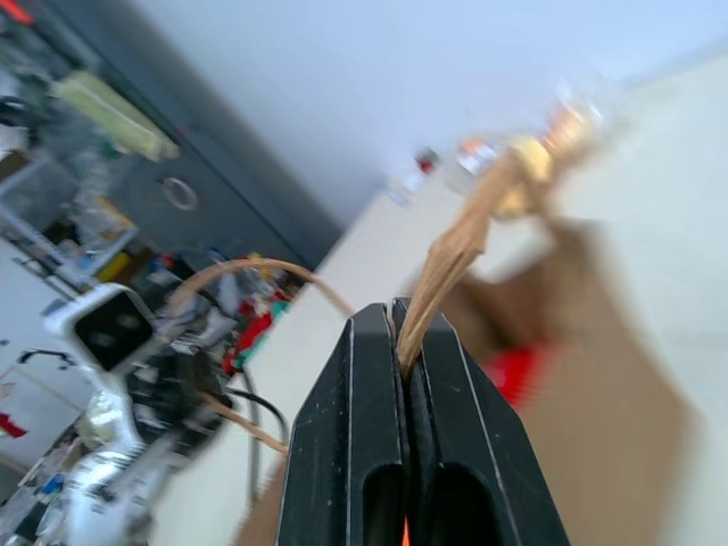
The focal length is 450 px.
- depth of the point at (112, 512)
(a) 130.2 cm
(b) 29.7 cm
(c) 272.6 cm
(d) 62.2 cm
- (b) 29.7 cm
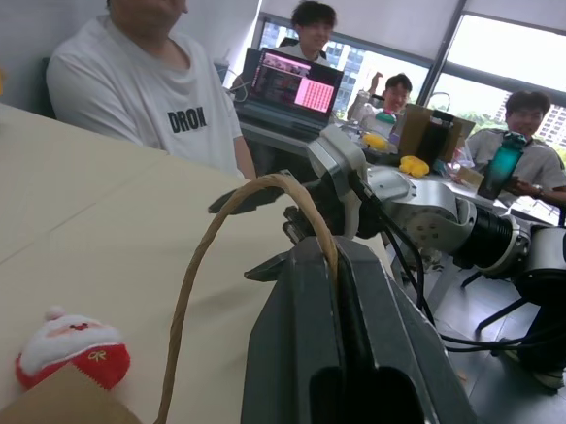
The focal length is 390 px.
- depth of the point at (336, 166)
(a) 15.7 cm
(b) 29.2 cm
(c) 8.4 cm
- (b) 29.2 cm
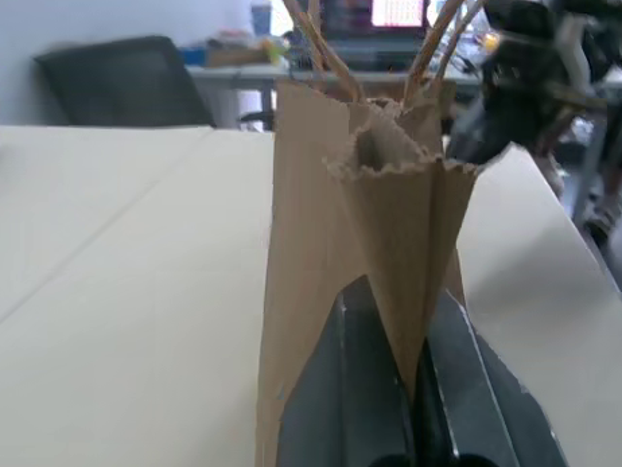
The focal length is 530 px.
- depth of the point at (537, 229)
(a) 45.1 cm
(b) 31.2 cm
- (a) 45.1 cm
